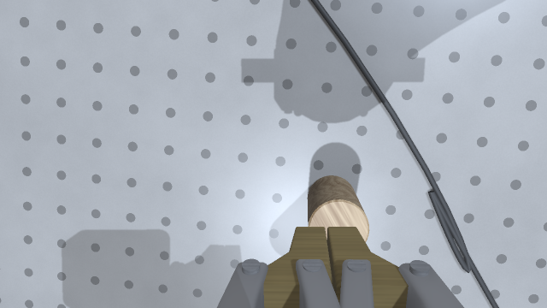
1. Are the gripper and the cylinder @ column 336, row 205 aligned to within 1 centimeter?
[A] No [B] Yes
A
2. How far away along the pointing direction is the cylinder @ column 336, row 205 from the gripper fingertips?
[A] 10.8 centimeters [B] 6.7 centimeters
B
